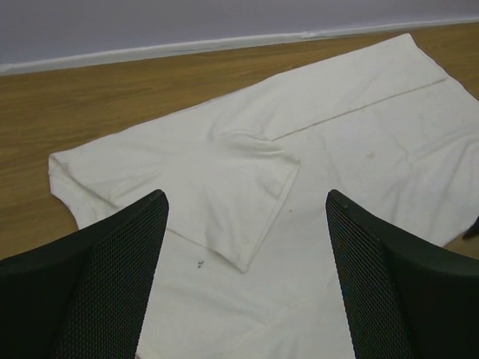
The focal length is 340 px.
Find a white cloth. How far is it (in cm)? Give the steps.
Pixel: (373, 124)
Edges: (261, 82), (347, 326)
Apparent size = sqrt((347 - 261)^2 + (326 - 82)^2) = 259 px
True size ≈ 38.7 cm
Distance = focal length * true size / apparent size = 340 * 38.7 / 259 = 50.8 cm
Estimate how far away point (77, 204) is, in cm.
43.4
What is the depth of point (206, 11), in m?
0.590
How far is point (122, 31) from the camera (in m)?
0.577
